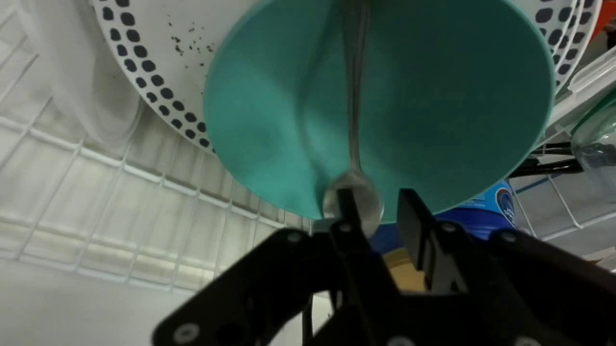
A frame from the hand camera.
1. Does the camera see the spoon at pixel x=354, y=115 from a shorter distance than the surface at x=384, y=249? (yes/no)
yes
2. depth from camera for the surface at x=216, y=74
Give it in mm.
Maybe 165 millimeters.
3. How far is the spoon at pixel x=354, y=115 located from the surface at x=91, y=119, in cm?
It comes to 18.0 centimeters.
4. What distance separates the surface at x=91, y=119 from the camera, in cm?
24.3 centimeters or so.
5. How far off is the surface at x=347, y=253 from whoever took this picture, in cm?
The surface at x=347, y=253 sits about 10.5 centimeters away.
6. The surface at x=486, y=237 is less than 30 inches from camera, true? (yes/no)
yes
